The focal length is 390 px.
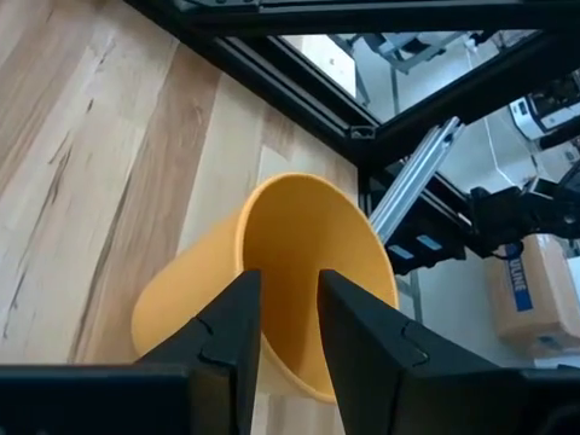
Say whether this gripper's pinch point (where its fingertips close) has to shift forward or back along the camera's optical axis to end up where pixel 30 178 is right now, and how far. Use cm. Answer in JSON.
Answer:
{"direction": "forward", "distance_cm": 9.2}

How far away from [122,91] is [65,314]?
158 mm

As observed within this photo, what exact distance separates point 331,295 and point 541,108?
595.3 cm

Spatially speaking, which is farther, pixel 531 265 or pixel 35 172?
pixel 531 265

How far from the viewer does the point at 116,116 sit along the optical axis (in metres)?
0.255

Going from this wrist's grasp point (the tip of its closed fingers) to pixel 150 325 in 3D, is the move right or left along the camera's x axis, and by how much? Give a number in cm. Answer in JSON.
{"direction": "left", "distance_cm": 7.1}

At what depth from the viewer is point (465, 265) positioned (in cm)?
257.0

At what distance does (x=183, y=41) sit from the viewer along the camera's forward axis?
325 millimetres

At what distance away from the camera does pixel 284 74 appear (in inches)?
15.46

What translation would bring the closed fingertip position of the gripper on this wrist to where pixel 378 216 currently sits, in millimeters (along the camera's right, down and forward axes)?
(84, -21, 281)

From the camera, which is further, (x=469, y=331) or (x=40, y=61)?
(x=469, y=331)

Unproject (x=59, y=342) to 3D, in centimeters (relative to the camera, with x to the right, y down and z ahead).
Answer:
(-11.3, 6.2, 18.3)

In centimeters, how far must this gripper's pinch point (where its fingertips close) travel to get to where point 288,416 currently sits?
18.6

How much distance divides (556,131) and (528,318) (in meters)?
3.367

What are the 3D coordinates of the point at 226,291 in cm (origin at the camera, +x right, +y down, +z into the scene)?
(-1.4, 1.7, 8.8)

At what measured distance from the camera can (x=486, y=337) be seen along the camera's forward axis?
7.794ft

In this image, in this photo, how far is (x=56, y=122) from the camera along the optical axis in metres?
0.223

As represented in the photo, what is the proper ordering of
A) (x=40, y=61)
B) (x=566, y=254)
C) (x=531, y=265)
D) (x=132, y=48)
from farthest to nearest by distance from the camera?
1. (x=566, y=254)
2. (x=531, y=265)
3. (x=132, y=48)
4. (x=40, y=61)

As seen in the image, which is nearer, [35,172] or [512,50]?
[35,172]

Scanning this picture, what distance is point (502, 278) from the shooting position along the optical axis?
2658mm

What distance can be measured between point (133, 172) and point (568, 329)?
2.771 m

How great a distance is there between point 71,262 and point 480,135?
418.7cm

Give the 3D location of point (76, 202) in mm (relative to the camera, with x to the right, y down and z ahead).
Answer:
(-122, -9, 214)

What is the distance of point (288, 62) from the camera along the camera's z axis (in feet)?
1.289

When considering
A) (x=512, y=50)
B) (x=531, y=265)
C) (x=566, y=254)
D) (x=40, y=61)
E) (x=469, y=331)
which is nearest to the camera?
(x=40, y=61)

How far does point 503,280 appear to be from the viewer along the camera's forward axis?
264.6 centimetres

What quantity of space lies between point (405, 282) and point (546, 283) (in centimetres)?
108.4
